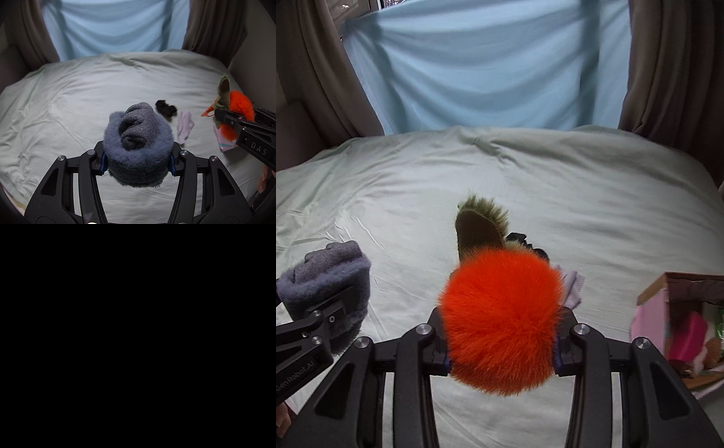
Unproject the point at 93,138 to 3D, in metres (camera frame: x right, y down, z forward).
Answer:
(-0.158, 0.115, 0.337)

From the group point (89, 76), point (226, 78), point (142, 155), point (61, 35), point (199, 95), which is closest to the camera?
point (142, 155)

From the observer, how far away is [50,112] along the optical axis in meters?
0.39

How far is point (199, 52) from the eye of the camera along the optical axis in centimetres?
66.7

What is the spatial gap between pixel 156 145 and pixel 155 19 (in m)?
0.94

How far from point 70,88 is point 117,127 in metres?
0.53

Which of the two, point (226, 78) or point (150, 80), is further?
point (150, 80)

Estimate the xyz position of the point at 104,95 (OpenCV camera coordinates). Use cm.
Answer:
(-15.1, -4.5, 44.9)

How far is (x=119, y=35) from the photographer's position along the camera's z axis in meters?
0.75

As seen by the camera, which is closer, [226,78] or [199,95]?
[226,78]

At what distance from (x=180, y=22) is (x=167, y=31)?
161 mm

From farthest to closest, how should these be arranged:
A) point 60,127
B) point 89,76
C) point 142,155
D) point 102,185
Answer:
1. point 89,76
2. point 60,127
3. point 102,185
4. point 142,155

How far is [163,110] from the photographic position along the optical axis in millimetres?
391

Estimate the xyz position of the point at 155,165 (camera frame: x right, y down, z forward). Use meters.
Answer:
(0.012, 0.043, 0.068)

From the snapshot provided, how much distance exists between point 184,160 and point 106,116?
365 mm

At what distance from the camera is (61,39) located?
2.116ft

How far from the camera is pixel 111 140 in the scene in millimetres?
83

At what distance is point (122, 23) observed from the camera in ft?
2.17

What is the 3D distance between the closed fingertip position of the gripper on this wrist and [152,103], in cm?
30.8

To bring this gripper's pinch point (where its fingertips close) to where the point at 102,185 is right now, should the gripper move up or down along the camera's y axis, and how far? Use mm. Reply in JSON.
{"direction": "down", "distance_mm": 211}

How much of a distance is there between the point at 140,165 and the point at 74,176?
1.114 ft

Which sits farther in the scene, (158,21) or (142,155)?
(158,21)

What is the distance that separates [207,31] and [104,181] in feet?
3.34

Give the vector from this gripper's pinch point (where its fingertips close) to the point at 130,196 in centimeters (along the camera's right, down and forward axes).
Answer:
(-2.2, 23.4, 10.1)

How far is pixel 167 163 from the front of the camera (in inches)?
2.92

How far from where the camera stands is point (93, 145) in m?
0.32

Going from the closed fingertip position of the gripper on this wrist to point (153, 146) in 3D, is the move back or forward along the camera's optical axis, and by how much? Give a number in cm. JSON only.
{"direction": "back", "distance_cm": 5.8}
